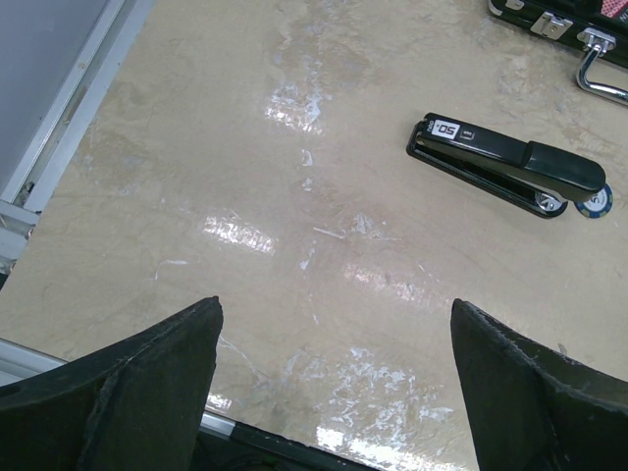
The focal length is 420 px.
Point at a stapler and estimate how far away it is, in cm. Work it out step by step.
Pixel: (533, 174)
Edges: (412, 136), (592, 197)
Size in the image = sqrt((592 - 412)^2 + (197 - 136)^2) = 190 px
True size: about 14.4 cm
Depth = focal length * true size / size in the image = 420 * 14.4 / 190 = 31.8 cm
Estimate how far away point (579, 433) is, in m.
0.07
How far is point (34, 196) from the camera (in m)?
0.33
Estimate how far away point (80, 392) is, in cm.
7.2
